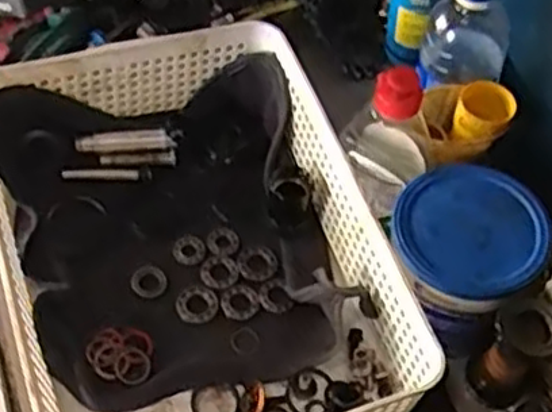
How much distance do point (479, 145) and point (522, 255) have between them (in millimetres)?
95

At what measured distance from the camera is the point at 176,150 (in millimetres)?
667

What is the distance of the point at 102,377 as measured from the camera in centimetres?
56.6

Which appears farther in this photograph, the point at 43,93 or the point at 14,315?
the point at 43,93

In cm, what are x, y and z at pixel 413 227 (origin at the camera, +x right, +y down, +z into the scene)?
(9.1, 1.5, 55.2)

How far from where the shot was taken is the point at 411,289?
1.815ft

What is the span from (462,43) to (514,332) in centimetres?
22.9

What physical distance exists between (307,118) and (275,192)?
0.219 ft

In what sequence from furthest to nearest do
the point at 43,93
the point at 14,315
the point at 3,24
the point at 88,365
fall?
the point at 3,24 > the point at 43,93 > the point at 88,365 > the point at 14,315

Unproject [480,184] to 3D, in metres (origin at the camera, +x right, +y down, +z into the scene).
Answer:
(0.140, -0.014, 0.576)

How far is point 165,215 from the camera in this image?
643 mm

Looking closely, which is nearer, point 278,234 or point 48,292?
point 48,292

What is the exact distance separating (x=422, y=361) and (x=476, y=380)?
8.0 cm

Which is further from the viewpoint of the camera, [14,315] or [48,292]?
[48,292]

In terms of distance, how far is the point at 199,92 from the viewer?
27.29 inches

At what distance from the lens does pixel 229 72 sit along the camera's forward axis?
684 millimetres

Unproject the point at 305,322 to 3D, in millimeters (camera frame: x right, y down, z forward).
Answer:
(21, 85, 601)

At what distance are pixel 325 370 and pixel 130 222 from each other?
0.614 feet

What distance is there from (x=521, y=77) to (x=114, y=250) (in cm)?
32.9

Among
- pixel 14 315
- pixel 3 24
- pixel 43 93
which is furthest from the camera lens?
pixel 3 24

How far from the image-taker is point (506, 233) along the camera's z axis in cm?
55.6

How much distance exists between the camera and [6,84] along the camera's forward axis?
0.614m

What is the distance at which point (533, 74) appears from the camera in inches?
24.57
